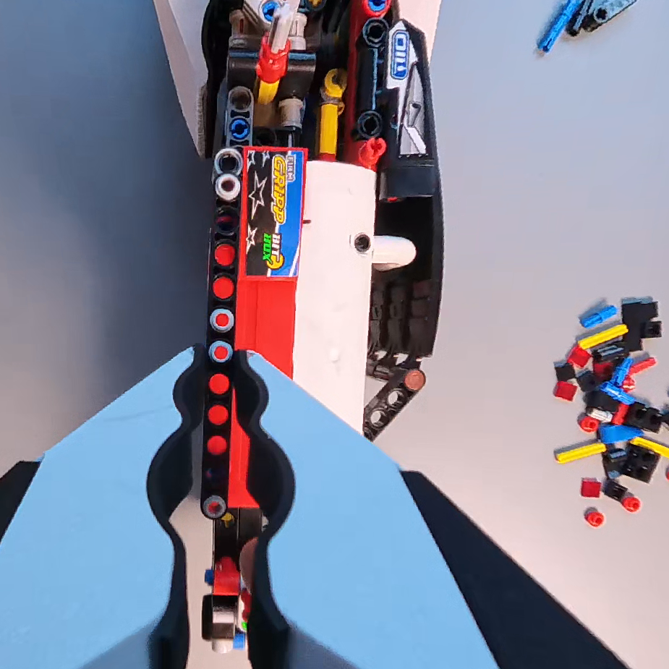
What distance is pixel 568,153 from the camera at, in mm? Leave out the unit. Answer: 315
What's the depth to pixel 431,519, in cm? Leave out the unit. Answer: 8.7
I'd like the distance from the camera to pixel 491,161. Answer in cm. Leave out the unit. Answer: 30.6
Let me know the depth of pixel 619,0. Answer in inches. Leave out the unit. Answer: 12.3
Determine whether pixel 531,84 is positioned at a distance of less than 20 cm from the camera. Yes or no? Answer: No.
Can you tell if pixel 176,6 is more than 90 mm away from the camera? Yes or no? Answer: Yes.
